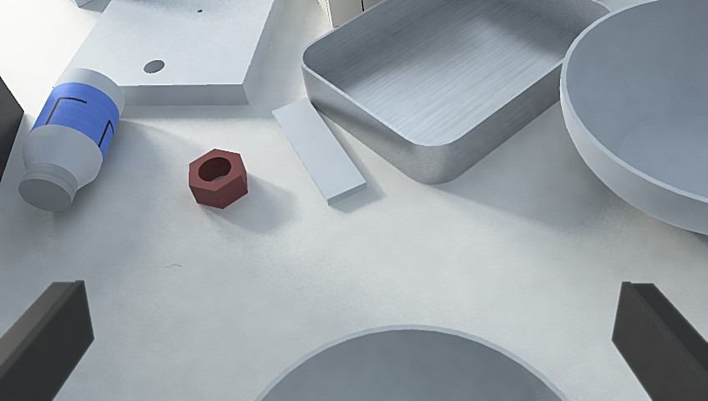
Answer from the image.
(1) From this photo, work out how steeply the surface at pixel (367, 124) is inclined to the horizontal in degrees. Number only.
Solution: 90
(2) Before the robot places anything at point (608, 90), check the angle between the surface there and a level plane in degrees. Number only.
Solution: 50
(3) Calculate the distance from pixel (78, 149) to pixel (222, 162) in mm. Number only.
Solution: 87
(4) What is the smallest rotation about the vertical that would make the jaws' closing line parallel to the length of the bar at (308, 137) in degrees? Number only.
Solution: 64
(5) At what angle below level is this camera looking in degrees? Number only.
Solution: 49
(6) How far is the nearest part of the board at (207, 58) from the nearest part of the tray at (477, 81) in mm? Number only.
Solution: 41
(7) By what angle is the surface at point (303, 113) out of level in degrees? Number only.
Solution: 0
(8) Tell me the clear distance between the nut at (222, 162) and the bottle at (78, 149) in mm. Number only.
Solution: 60
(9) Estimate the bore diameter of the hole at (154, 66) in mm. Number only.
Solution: 16
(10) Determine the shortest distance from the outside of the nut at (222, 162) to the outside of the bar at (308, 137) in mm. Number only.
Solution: 34
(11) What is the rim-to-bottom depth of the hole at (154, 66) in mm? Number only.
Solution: 8
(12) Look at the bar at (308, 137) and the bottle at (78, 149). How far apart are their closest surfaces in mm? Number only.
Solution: 105
